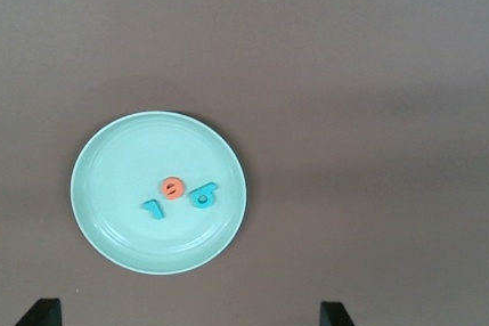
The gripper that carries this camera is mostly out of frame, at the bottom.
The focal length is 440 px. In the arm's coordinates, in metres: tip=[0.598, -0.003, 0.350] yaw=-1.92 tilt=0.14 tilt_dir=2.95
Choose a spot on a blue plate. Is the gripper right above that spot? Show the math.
Blue plate: at (159, 186)
Spot straight below the gripper: (204, 130)
Error right in the picture ≈ -0.055 m
Error up in the picture ≈ -0.070 m
Picture right, in the arm's axes = (cos(yaw), sin(yaw)) = (cos(-1.92), sin(-1.92)) = (-0.342, -0.940)
Picture up, in the arm's axes = (-sin(yaw), cos(yaw)) = (0.940, -0.342)
Move = error right × picture right + error up × picture up = -0.055 × (-0.342, -0.940) + (-0.070) × (0.940, -0.342) = (-0.047, 0.076) m
New position = tip + move = (0.598, -0.003) + (-0.047, 0.076) = (0.551, 0.073) m
Length of the move = √((-0.047)² + 0.076²) = 0.089 m
Lined up (within 0.02 m)? 0.089 ≥ 0.02, so no
